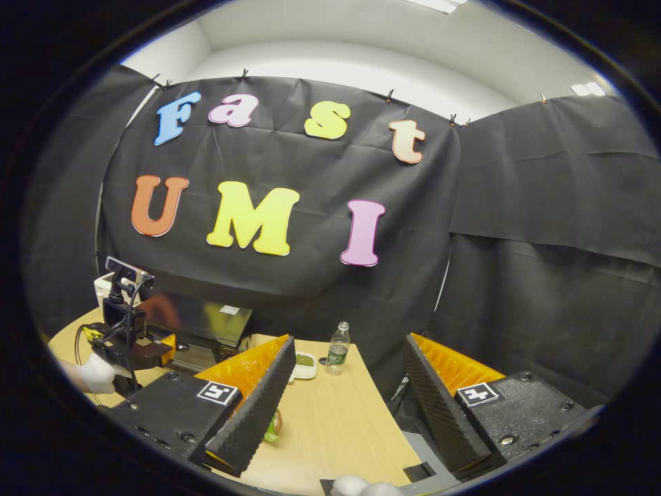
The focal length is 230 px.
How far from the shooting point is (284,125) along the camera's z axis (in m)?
0.771

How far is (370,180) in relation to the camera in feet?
2.685

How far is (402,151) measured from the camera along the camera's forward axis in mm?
819

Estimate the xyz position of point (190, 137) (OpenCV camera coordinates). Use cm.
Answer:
(-61.4, -53.4, 69.2)

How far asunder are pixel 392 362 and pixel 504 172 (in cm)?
105.9

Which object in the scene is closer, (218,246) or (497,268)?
(497,268)

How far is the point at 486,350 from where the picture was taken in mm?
546

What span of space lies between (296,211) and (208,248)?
0.372 m

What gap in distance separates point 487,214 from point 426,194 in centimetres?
28.0

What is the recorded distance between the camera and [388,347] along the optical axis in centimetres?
88.1

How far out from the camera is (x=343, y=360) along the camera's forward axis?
1.964 ft

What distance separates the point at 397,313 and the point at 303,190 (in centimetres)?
67.5

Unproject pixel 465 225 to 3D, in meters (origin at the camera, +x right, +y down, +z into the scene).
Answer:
(0.539, -0.106, 0.768)

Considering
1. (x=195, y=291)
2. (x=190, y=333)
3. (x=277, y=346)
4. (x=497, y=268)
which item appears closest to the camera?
(x=277, y=346)

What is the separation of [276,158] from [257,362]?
32.68 inches

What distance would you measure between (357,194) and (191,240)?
2.196ft

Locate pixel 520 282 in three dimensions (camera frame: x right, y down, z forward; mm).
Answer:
(578, 119, 488)

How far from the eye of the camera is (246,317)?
1.853 feet

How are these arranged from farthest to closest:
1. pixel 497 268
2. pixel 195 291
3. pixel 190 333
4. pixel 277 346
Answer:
pixel 195 291, pixel 497 268, pixel 190 333, pixel 277 346

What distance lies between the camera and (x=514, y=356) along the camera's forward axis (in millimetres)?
424

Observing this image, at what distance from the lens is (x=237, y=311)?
1.904 ft

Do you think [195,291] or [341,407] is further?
[195,291]
